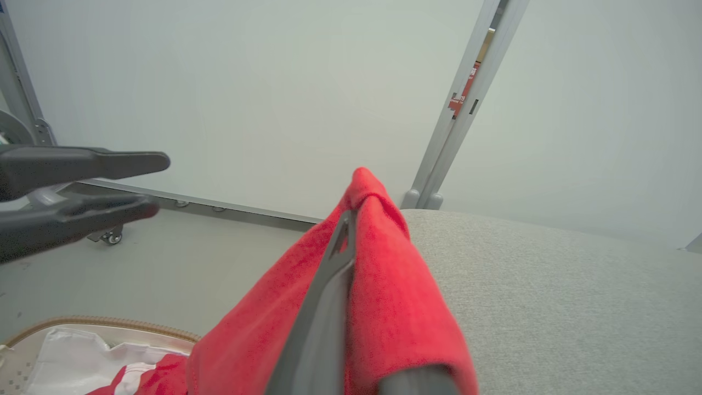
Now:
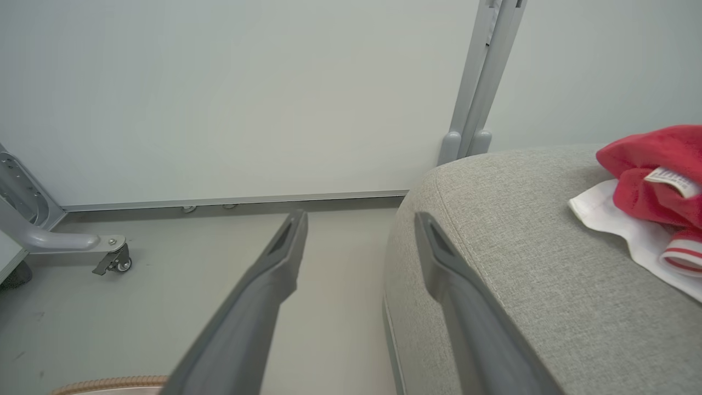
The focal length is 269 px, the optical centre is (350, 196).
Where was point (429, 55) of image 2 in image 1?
[404, 130]
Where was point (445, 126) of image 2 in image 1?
[408, 184]
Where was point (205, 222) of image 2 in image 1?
[194, 218]
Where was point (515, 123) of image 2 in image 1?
[462, 193]
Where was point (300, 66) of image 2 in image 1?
[308, 116]
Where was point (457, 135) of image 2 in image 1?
[417, 193]
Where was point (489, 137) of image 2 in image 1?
[441, 200]
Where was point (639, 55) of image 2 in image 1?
[558, 162]
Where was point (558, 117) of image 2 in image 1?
[495, 196]
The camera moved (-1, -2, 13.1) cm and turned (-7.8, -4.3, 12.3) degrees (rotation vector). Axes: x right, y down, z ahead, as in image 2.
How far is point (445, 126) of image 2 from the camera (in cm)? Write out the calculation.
Match in image 1: (408, 184)
Lens distortion: small
With the camera's turn undone = (408, 184) rotated by (7.8, 4.3, -12.3) degrees = (423, 132)
Shift in x = 423 − 445 = -22 px
Pixels from centre = 423 − 350 = 73 px
Depth = (focal length × move right − pixels from centre × move ahead) ÷ shift = (269 × (-1) − 73 × 13.1) ÷ (-22) = (-269 − 956.3) ÷ (-22) = -1225.3 ÷ (-22) = 55.7 cm
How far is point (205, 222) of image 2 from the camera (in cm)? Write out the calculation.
Match in image 1: (194, 218)
Lens distortion: small
With the camera's turn undone = (194, 218) rotated by (7.8, 4.3, -12.3) degrees = (225, 211)
Shift in x = 225 − 205 = 20 px
Pixels from centre = 225 − 350 = -125 px
Depth = (focal length × move right − pixels from centre × move ahead) ÷ shift = (269 × (-1) − (-125) × 13.1) ÷ 20 = (-269 − (-1637.5)) ÷ 20 = 1368.5 ÷ 20 = 68.4 cm
